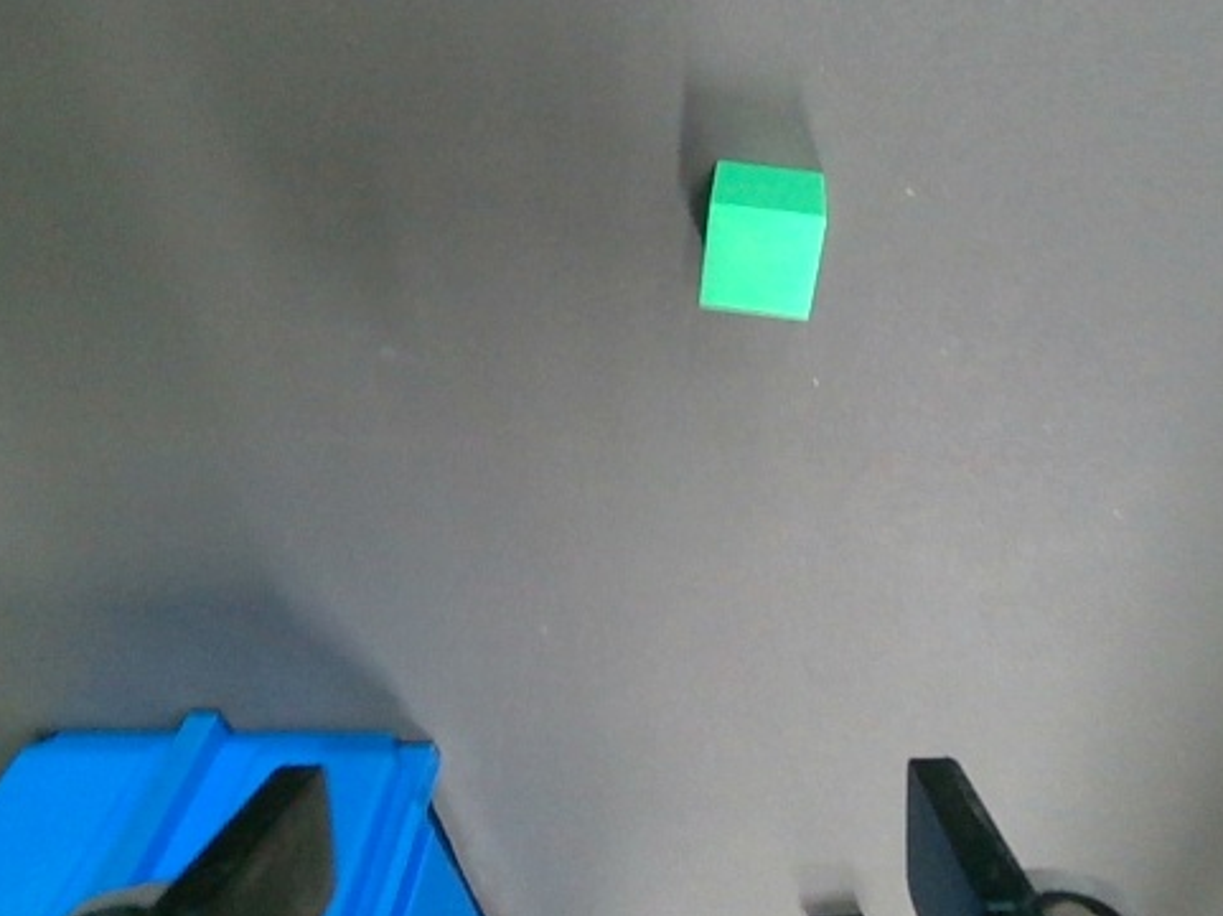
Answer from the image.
Does the green cube at [769, 212] surpass 0.05m in width? Answer: No
Give me the longest visible dimension of the green cube at [769, 212]. No need to be exact. Answer: Around 0.05m, longest side.
